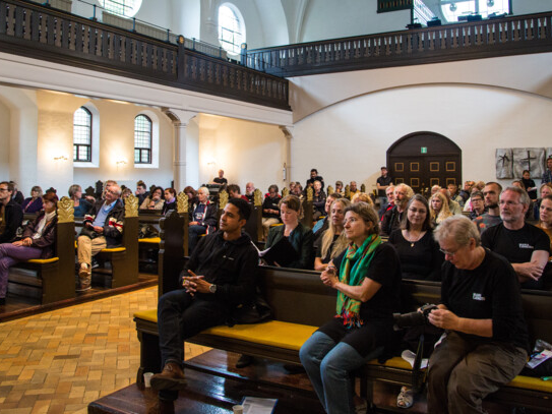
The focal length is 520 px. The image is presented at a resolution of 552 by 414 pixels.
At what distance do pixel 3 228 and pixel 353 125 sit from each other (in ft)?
38.7

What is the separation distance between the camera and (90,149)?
51.8 feet

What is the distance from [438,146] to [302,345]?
1353cm

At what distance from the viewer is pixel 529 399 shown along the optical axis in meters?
2.54

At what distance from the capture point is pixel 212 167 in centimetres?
1939

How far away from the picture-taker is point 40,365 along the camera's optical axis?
4186mm

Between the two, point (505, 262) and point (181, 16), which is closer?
point (505, 262)

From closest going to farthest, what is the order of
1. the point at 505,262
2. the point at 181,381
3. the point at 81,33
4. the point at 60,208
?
the point at 505,262 < the point at 181,381 < the point at 60,208 < the point at 81,33

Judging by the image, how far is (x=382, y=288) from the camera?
3004 mm

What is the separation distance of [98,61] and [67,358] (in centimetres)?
809

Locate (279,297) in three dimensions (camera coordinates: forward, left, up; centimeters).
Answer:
(378, -2, -66)

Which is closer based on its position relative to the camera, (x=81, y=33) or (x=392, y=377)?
(x=392, y=377)

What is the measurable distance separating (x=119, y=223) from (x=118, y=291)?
3.02 ft

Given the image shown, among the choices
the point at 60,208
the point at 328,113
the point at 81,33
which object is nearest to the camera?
the point at 60,208

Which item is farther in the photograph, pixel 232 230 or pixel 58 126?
pixel 58 126

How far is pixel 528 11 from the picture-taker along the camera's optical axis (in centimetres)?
1765

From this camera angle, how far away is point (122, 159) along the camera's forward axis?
16.5 meters

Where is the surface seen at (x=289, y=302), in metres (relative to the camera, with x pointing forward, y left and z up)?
(3.73, -0.09, -0.69)

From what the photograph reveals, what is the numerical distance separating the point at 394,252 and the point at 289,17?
18684 mm

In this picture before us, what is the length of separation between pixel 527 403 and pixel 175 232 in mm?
2740

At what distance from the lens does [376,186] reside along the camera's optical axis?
52.4ft

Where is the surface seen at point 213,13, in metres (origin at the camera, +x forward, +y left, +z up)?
(17.90, 2.16, 6.71)

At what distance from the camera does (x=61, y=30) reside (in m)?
10.2
